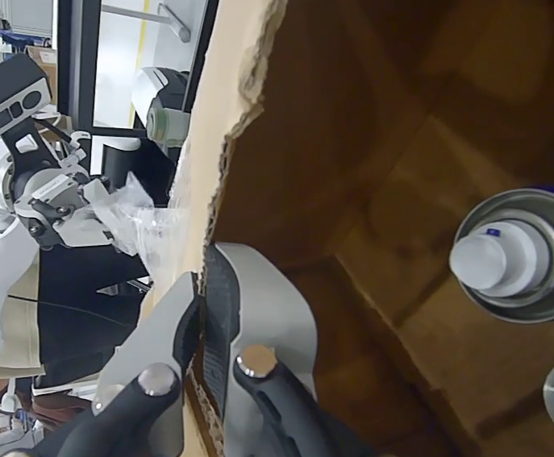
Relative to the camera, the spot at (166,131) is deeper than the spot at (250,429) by 777 mm.
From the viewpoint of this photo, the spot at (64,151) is 382 mm away.
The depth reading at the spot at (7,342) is 679 mm.
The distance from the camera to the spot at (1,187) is 356 mm.
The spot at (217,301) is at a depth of 100 mm.
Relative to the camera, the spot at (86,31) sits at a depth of 531 mm.
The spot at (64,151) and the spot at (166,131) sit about 490 mm from each other.
